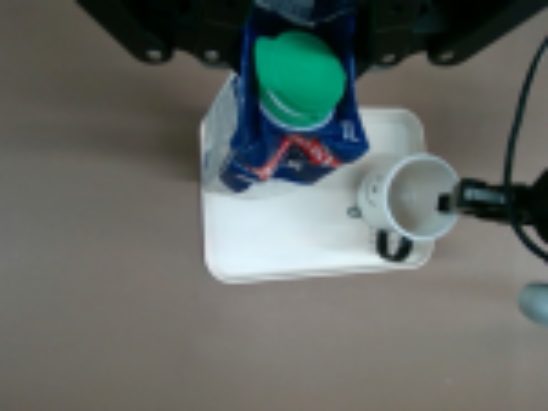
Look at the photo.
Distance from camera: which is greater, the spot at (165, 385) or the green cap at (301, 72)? Looks like the spot at (165, 385).
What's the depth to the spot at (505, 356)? Roughly 18.7 in from the viewpoint.
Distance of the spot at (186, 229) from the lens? I'd say 16.1 in.
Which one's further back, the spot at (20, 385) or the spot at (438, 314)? The spot at (438, 314).
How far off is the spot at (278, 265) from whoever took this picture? Its depth is about 16.6 in.
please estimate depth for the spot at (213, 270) The depth is 15.8 in.
